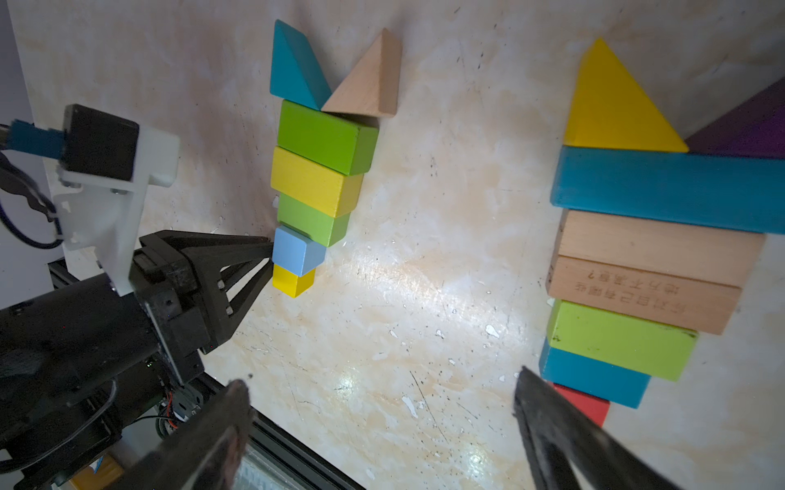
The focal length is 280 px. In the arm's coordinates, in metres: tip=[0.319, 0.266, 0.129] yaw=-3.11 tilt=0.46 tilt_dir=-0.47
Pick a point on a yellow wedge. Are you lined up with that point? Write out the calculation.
Yellow wedge: pixel (611, 101)
Where the gripper would land: (450, 274)
Error right in the image ≈ 0.069 m
Error up in the image ≈ 0.097 m
Image right, in the arm's axes = (cos(yaw), sin(yaw)) = (cos(-3.11), sin(-3.11)) = (-1.000, -0.032)
Image up, in the arm's axes = (-sin(yaw), cos(yaw)) = (0.032, -1.000)
Move = error right * image right + error up * image up = 0.069 * (-1.000, -0.032) + 0.097 * (0.032, -1.000) = (-0.066, -0.099) m
Target = tip + move = (0.319, 0.266) + (-0.066, -0.099) = (0.253, 0.167) m
Distance to move = sqrt((-0.066)^2 + (-0.099)^2) = 0.119 m
Lined up (within 0.02 m)? 0.119 >= 0.02, so no
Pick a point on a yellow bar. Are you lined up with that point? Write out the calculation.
Yellow bar: pixel (315, 183)
Where the gripper would land: (450, 274)
Error right in the image ≈ -0.089 m
Error up in the image ≈ 0.059 m
Image right, in the arm's axes = (cos(yaw), sin(yaw)) = (cos(-3.11), sin(-3.11)) = (-1.000, -0.032)
Image up, in the arm's axes = (-sin(yaw), cos(yaw)) = (0.032, -1.000)
Move = error right * image right + error up * image up = -0.089 * (-1.000, -0.032) + 0.059 * (0.032, -1.000) = (0.091, -0.056) m
Target = tip + move = (0.319, 0.266) + (0.091, -0.056) = (0.410, 0.210) m
Distance to move = sqrt(0.091^2 + (-0.056)^2) = 0.107 m
Lined up (within 0.02 m)? 0.107 >= 0.02, so no
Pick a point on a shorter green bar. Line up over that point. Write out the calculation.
Shorter green bar: pixel (315, 221)
Where the gripper would land: (450, 274)
Error right in the image ≈ -0.095 m
Error up in the image ≈ 0.033 m
Image right, in the arm's axes = (cos(yaw), sin(yaw)) = (cos(-3.11), sin(-3.11)) = (-1.000, -0.032)
Image up, in the arm's axes = (-sin(yaw), cos(yaw)) = (0.032, -1.000)
Move = error right * image right + error up * image up = -0.095 * (-1.000, -0.032) + 0.033 * (0.032, -1.000) = (0.096, -0.030) m
Target = tip + move = (0.319, 0.266) + (0.096, -0.030) = (0.415, 0.236) m
Distance to move = sqrt(0.096^2 + (-0.030)^2) = 0.101 m
Already lined up (within 0.02 m)? 0.101 >= 0.02, so no
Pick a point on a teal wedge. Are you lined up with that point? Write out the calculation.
Teal wedge: pixel (297, 67)
Where the gripper would land: (450, 274)
Error right in the image ≈ -0.096 m
Error up in the image ≈ 0.126 m
Image right, in the arm's axes = (cos(yaw), sin(yaw)) = (cos(-3.11), sin(-3.11)) = (-1.000, -0.032)
Image up, in the arm's axes = (-sin(yaw), cos(yaw)) = (0.032, -1.000)
Move = error right * image right + error up * image up = -0.096 * (-1.000, -0.032) + 0.126 * (0.032, -1.000) = (0.100, -0.123) m
Target = tip + move = (0.319, 0.266) + (0.100, -0.123) = (0.419, 0.143) m
Distance to move = sqrt(0.100^2 + (-0.123)^2) = 0.159 m
Lined up (within 0.02 m)? 0.159 >= 0.02, so no
